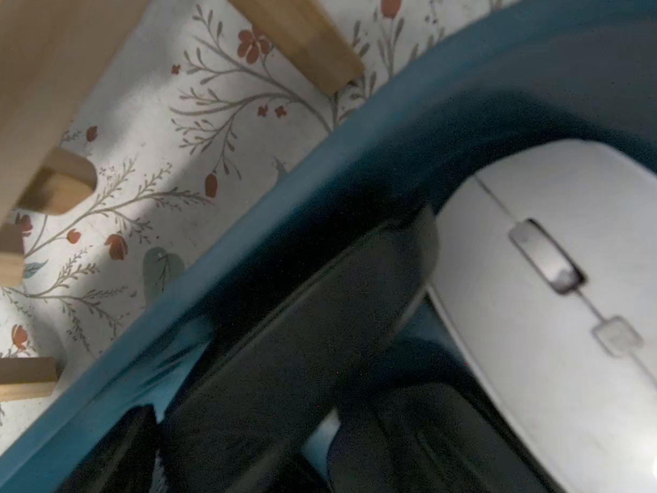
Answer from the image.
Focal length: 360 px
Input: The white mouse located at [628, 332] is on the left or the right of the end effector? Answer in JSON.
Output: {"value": "right"}
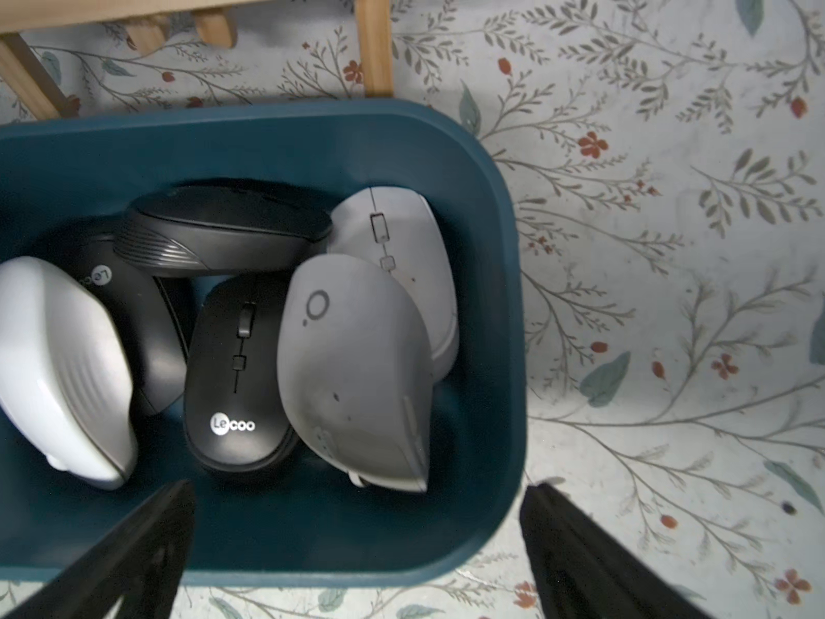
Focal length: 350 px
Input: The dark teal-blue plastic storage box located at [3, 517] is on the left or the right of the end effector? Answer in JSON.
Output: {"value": "left"}
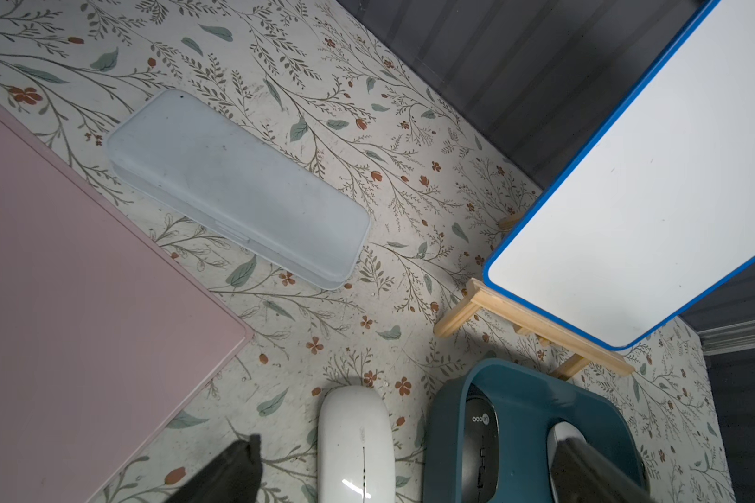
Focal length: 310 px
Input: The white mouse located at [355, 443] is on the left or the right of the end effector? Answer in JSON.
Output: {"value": "left"}
